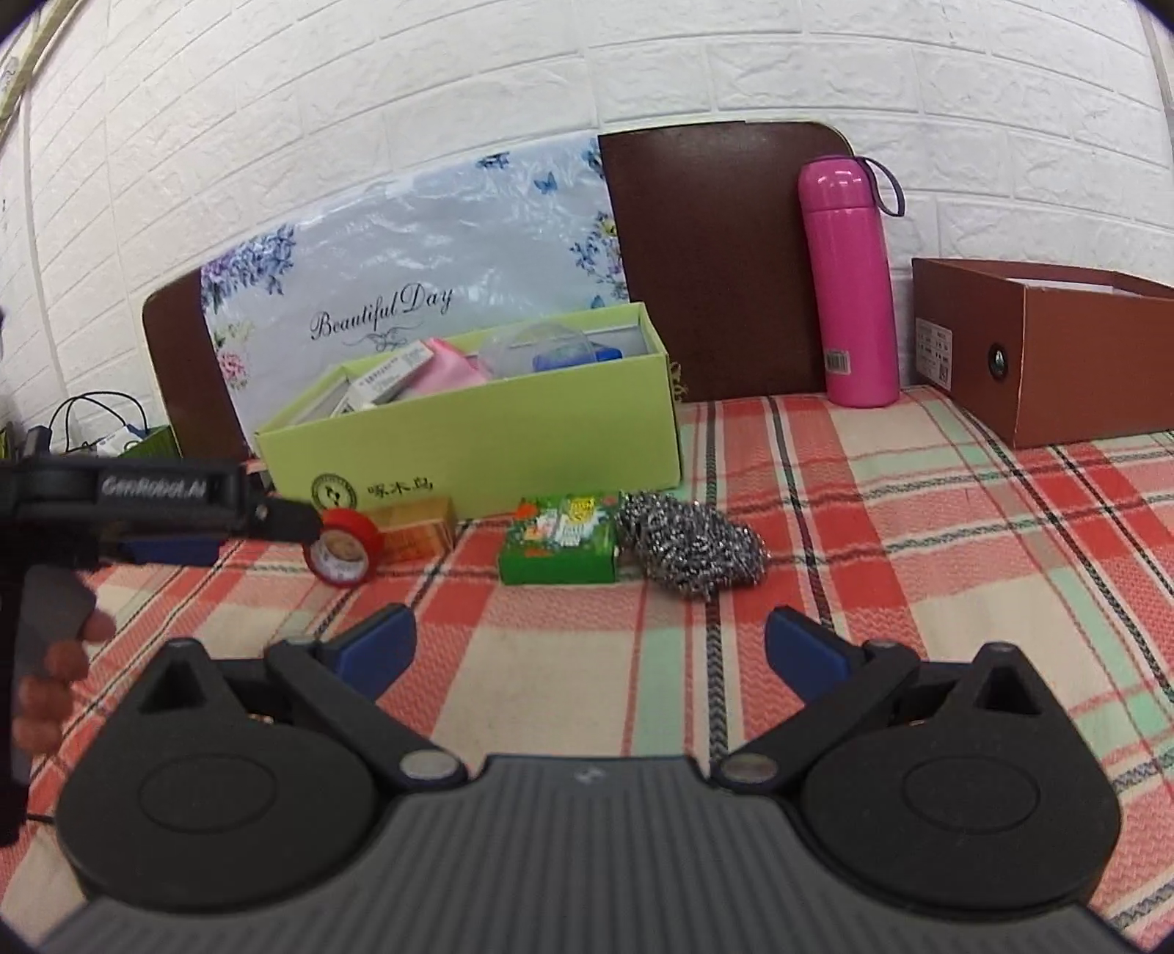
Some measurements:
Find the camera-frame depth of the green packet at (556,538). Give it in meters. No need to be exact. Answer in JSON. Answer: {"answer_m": 0.28}
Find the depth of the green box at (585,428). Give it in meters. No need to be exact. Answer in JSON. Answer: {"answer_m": 0.32}
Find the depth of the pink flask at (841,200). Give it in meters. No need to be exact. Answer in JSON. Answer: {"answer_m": 0.33}
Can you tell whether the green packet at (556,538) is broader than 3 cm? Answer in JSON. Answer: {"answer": true}
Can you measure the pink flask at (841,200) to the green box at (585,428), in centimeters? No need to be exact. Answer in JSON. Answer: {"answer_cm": 26}
